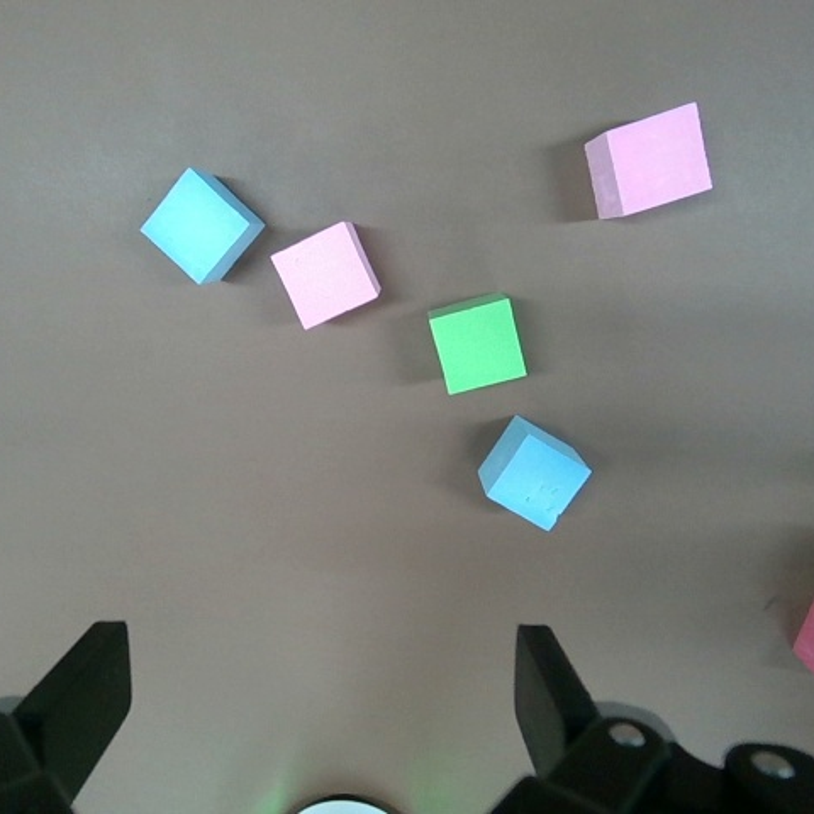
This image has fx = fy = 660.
Which is closer, the green block near 477,340 or the pink block near 650,161, to the gripper fingertips?
=> The green block.
